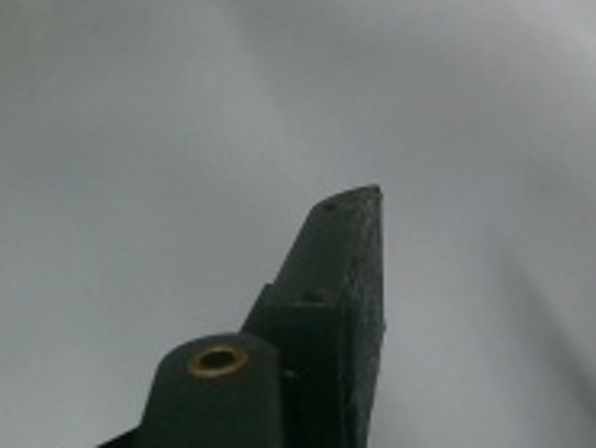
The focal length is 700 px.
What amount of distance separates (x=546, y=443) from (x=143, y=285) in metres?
0.112

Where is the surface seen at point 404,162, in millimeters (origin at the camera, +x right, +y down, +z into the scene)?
(28, -16, 180)

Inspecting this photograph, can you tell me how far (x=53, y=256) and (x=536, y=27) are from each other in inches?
5.93

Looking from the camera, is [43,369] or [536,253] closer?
[536,253]

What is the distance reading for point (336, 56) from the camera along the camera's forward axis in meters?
0.209

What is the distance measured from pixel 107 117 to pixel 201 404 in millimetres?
185

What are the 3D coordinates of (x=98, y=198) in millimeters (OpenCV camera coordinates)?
(-56, -8, 221)

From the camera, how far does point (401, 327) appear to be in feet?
0.521

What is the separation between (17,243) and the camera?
0.226 m

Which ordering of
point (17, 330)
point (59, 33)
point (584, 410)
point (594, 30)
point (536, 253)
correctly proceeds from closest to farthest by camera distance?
point (584, 410)
point (536, 253)
point (594, 30)
point (17, 330)
point (59, 33)

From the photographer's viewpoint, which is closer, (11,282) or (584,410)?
(584,410)

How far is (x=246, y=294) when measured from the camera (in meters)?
0.181

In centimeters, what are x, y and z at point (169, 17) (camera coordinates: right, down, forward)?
(-4.2, -7.0, 25.0)

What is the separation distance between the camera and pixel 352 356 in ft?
0.262

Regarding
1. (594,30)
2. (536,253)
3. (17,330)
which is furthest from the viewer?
(17,330)

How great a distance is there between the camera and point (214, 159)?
20.9cm

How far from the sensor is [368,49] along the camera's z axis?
0.204 metres

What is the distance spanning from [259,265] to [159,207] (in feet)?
0.134

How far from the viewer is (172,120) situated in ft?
0.735

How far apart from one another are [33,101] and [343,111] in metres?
0.116

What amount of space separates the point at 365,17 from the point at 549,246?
0.097m

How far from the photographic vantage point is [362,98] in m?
0.197
